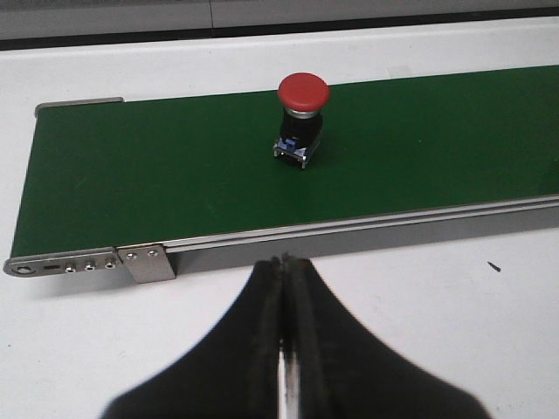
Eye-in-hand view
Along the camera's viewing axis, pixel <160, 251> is 33.1 cm out.
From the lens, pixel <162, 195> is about 34.7 cm away.
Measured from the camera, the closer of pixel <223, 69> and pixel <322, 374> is pixel <322, 374>.
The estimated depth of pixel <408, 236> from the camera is 41.4 cm.
